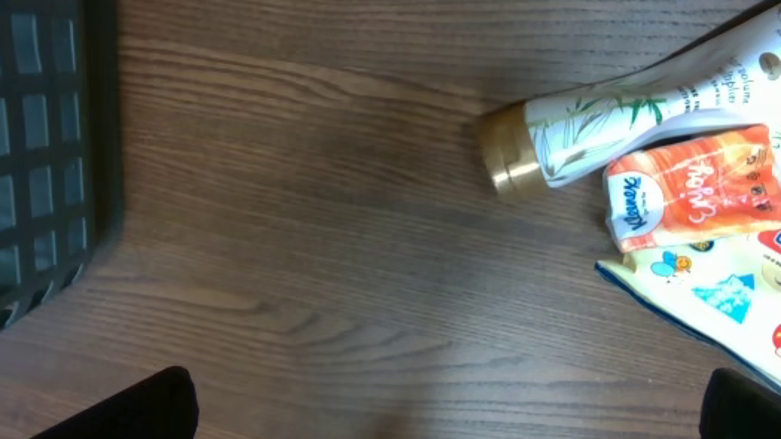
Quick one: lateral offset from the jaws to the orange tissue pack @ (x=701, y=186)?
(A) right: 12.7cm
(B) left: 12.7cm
(A) right: 12.7cm
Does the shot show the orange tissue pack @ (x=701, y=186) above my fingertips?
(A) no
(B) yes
(B) yes
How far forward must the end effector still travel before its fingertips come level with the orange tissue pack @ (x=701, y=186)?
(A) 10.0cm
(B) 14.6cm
(B) 14.6cm
